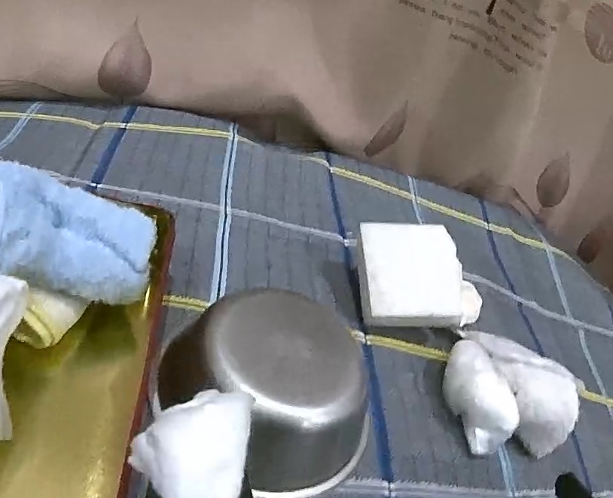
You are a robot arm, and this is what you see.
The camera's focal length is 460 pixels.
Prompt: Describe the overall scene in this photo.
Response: A grey surface covered in a plaid cloth with blue, white and yellow lines holds an upside-down metal bowl, several white objects and a shiny golden tray. A light blue towel and other cloths lie on the tray at the left. Behind them hangs brown fabric with a leaf-like print.

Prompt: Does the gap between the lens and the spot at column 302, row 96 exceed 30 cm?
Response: Yes.

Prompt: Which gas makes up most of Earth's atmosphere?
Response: Nitrogen makes up most of Earth's atmosphere.

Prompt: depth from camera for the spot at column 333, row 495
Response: Estimated at 20.9 cm.

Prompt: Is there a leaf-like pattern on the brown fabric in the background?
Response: Yes, the brown fabric has leaf-like shapes on it.

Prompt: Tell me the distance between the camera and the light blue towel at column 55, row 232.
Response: It's 20.1 cm away.

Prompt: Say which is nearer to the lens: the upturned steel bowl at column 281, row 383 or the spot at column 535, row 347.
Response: Closer: the upturned steel bowl at column 281, row 383

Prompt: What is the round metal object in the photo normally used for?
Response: It is normally used for holding or mixing food.

